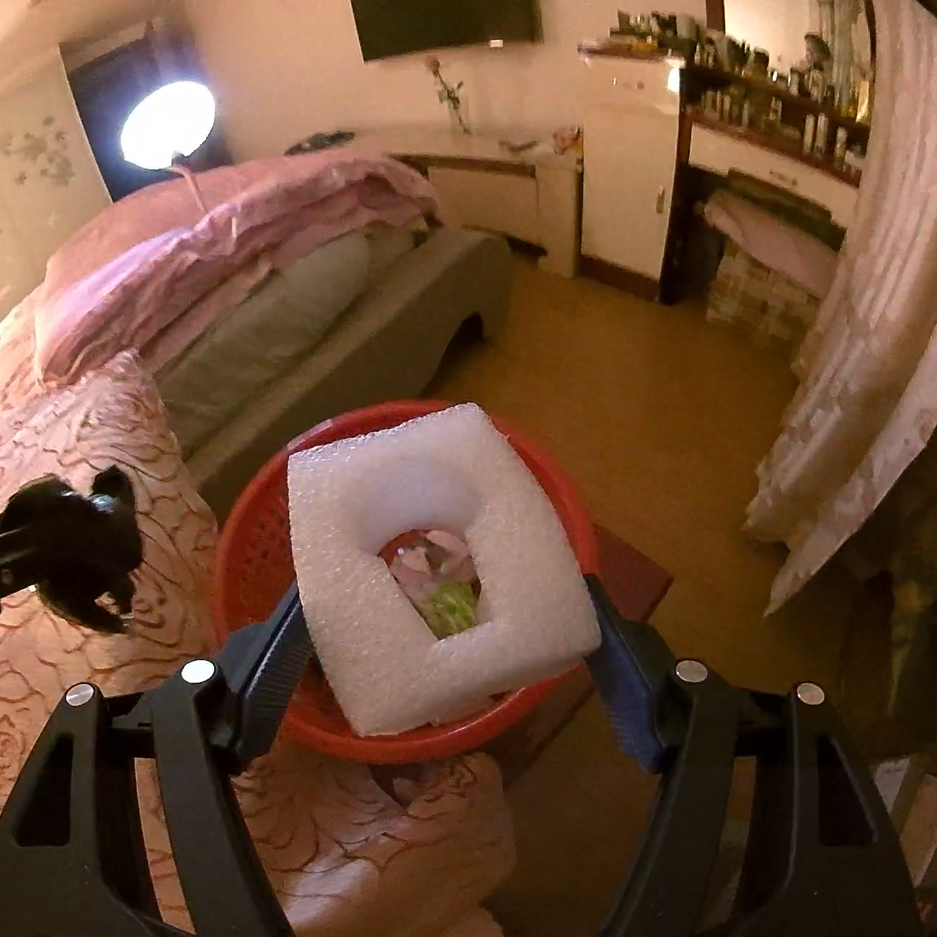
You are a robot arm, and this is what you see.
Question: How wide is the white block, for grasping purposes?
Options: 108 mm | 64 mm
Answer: 64 mm

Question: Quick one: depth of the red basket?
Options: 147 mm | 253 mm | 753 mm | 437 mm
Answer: 253 mm

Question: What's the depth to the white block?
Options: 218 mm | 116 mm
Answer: 116 mm

